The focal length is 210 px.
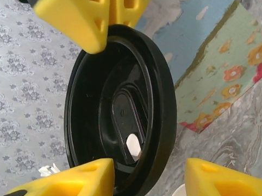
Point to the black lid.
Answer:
[124,111]

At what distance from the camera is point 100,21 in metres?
0.11

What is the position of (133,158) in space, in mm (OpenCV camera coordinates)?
(1, 31, 111)

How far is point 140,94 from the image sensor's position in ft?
0.36

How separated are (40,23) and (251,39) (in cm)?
59.2

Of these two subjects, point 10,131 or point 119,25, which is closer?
point 119,25

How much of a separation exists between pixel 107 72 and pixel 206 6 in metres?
0.20

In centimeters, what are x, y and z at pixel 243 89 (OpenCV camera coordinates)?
(19.7, -1.5, 36.0)

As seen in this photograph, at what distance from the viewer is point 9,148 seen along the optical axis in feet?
1.89

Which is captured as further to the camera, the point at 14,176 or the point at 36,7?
the point at 14,176

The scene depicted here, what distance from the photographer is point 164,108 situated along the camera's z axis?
0.08 meters

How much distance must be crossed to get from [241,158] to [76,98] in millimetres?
295

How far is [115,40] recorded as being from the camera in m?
0.10

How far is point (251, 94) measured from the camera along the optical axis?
1.162 ft

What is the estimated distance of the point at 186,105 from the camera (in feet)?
1.17

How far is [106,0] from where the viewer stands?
0.10m

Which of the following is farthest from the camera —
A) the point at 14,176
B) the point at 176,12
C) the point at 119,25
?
the point at 14,176

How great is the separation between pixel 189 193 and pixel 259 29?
29.9cm
